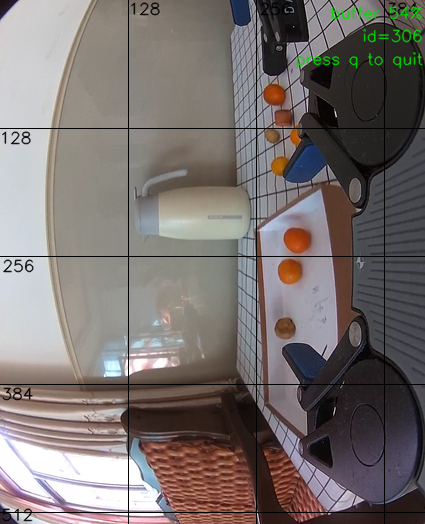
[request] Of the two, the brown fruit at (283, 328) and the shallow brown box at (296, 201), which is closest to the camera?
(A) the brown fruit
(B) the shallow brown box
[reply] B
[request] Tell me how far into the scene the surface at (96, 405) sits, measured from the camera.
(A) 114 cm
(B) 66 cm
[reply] B
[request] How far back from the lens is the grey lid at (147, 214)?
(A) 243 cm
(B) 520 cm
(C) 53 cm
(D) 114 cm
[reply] C
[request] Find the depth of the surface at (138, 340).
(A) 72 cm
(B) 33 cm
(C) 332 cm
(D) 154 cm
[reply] A
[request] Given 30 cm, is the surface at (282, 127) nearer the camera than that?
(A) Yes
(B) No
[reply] B
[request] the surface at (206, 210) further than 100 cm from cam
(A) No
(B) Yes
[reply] A
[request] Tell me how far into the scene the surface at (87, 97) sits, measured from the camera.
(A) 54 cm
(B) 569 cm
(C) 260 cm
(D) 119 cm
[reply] A
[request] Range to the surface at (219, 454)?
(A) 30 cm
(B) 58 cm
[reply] B
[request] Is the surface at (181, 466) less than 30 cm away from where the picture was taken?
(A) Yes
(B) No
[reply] B
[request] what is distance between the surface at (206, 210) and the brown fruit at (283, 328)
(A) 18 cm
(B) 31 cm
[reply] B
